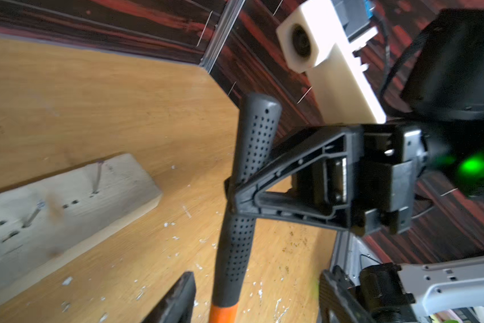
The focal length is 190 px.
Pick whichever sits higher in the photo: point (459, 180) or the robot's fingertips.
point (459, 180)
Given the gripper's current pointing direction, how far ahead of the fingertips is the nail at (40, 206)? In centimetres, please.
about 9.6 centimetres
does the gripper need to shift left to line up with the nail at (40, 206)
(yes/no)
yes
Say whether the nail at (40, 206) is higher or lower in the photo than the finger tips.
higher
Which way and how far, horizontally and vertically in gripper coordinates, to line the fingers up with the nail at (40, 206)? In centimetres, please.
left by 21.5 centimetres / down by 3.0 centimetres
